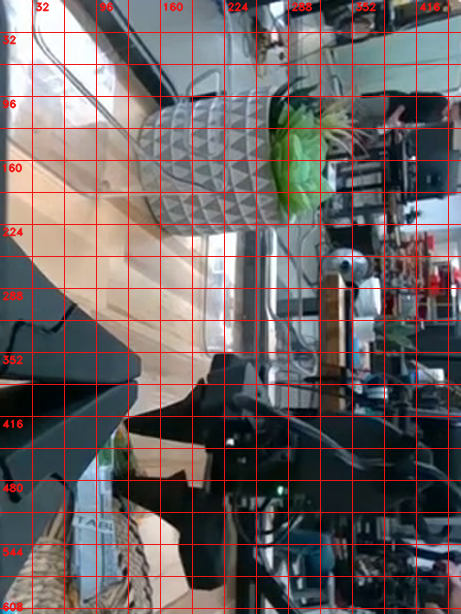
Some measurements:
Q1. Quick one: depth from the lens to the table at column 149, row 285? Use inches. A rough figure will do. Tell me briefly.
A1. Depth: 20 in.

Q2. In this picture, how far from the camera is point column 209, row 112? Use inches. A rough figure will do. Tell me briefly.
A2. 20 in from the camera.

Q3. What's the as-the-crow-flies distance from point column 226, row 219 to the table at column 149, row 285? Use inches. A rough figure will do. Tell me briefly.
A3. I'd say 4 in.

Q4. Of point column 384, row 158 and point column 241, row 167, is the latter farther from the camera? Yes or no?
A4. no

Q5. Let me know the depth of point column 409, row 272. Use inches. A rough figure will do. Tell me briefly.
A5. Around 201 in.

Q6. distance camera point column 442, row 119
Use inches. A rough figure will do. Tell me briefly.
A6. Looks like 188 in.

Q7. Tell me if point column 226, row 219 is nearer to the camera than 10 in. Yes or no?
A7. no

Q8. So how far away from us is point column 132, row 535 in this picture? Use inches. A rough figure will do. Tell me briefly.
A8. Estimated at 17 in.

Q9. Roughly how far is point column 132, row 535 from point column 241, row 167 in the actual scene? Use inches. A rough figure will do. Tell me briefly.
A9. About 13 in apart.

